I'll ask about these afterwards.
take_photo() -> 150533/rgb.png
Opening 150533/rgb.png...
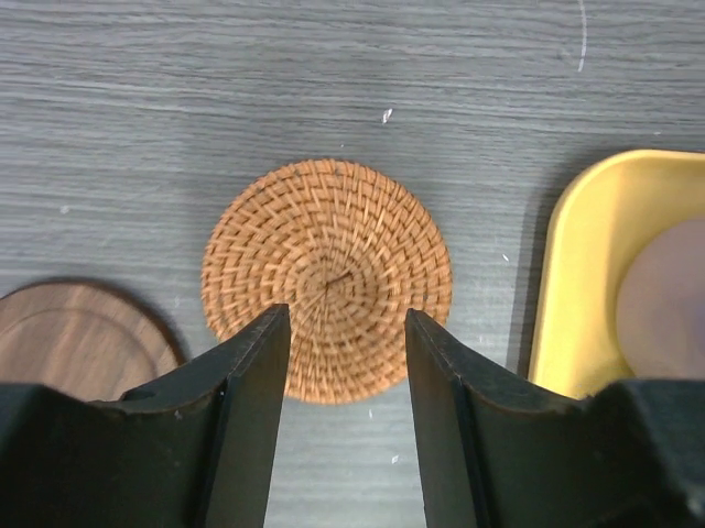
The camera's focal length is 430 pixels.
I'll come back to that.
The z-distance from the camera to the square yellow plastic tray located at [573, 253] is 18 cm.
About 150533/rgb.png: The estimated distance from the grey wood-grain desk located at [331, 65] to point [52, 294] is 14 cm.
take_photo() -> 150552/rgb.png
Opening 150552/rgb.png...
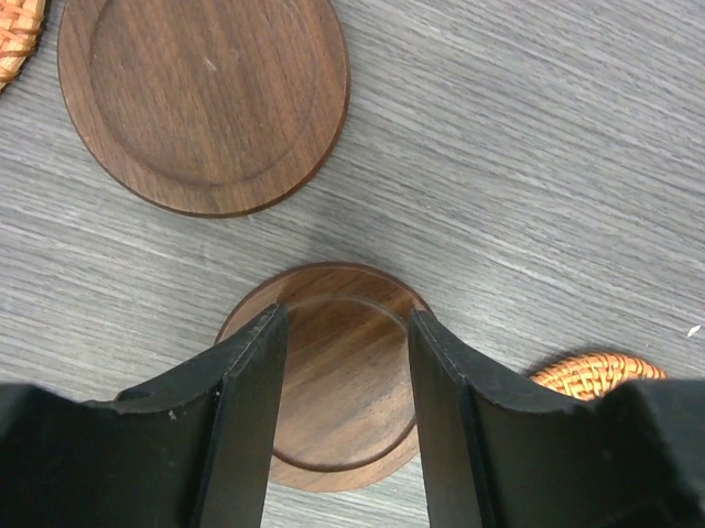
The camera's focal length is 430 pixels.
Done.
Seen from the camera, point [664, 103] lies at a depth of 16 cm.
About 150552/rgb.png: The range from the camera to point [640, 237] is 17 cm.
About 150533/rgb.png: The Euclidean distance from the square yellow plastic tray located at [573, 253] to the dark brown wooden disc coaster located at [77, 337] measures 20 cm.
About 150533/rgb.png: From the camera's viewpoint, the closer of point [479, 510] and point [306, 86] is point [479, 510].
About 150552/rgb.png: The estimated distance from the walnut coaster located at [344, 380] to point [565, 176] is 11 cm.
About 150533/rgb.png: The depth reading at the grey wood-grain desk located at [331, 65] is 16 cm.
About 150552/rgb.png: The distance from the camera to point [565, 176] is 16 cm.
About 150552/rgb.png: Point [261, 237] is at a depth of 15 cm.
